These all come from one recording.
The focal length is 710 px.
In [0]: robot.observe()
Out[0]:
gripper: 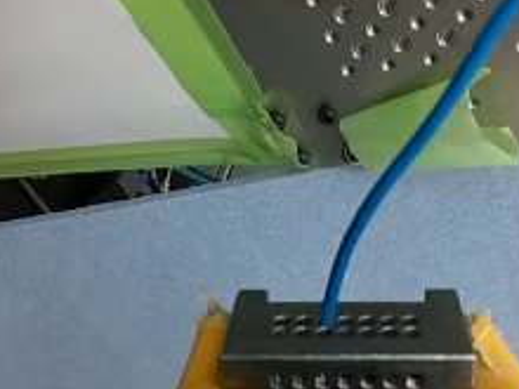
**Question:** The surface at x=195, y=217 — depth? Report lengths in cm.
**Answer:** around 45 centimetres

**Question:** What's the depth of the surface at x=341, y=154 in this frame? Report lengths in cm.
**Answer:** around 38 centimetres

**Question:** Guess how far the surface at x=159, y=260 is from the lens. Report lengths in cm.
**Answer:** around 48 centimetres

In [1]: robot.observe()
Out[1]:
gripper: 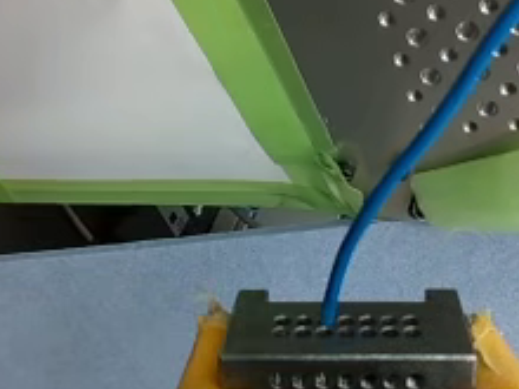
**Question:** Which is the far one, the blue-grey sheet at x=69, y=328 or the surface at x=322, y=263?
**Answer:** the blue-grey sheet at x=69, y=328

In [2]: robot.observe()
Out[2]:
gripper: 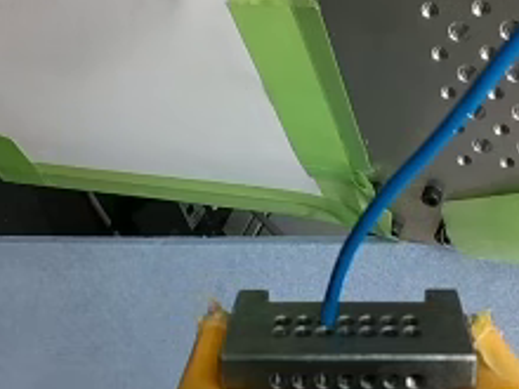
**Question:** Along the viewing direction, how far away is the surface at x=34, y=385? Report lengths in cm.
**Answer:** around 66 centimetres

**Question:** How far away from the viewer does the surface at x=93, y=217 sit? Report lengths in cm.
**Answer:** around 89 centimetres

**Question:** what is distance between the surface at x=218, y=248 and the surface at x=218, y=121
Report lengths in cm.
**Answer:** around 9 centimetres

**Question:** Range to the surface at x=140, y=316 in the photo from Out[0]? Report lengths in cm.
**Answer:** around 53 centimetres

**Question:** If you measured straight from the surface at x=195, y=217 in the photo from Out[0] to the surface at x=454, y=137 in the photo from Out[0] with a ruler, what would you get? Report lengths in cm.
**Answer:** around 18 centimetres

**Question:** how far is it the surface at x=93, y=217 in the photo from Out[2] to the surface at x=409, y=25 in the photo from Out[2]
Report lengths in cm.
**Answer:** around 67 centimetres

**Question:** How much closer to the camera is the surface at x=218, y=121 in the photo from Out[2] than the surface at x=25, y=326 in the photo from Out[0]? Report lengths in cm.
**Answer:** 18 centimetres

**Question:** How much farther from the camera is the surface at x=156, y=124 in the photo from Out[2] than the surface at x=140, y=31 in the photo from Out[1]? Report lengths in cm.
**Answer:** 8 centimetres

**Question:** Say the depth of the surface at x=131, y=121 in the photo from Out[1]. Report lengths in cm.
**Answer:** around 41 centimetres

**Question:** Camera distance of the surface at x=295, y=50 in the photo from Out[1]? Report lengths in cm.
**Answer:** around 31 centimetres

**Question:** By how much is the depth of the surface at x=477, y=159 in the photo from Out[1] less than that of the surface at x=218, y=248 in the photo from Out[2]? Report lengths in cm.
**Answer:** 12 centimetres

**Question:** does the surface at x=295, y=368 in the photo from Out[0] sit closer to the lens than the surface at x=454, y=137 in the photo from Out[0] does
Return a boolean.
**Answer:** true

